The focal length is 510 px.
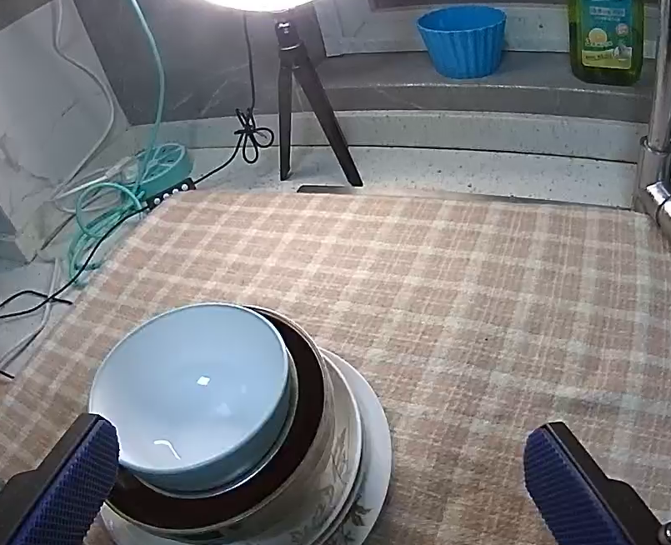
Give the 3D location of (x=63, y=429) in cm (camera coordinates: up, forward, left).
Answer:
(-14.1, 40.0, 24.3)

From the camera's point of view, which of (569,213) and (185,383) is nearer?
(185,383)

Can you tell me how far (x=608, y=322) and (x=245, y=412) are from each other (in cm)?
28.0

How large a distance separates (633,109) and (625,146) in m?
0.046

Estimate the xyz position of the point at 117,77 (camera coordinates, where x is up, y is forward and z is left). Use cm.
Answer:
(33.0, 76.8, 36.6)

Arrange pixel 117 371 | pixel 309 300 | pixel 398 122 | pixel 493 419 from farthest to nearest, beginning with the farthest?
1. pixel 398 122
2. pixel 309 300
3. pixel 493 419
4. pixel 117 371

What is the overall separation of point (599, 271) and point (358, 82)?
0.399 meters

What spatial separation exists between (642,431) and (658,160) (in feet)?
0.776

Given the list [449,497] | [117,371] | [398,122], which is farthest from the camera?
[398,122]

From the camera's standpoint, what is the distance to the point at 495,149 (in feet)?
1.971

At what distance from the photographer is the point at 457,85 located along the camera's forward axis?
0.577 m

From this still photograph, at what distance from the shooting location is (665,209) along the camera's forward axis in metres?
0.374

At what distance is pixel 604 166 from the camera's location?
536 mm

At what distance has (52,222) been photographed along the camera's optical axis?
0.709 metres

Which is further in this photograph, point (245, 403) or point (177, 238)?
point (177, 238)

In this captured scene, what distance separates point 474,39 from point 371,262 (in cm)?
29.6

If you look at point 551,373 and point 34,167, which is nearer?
point 551,373

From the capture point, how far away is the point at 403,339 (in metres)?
0.388

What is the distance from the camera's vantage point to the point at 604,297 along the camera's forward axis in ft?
1.212

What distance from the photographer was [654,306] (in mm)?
349

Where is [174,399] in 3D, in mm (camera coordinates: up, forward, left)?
(-64, 246, 81)

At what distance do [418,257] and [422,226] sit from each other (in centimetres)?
4.5

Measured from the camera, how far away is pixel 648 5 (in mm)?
522
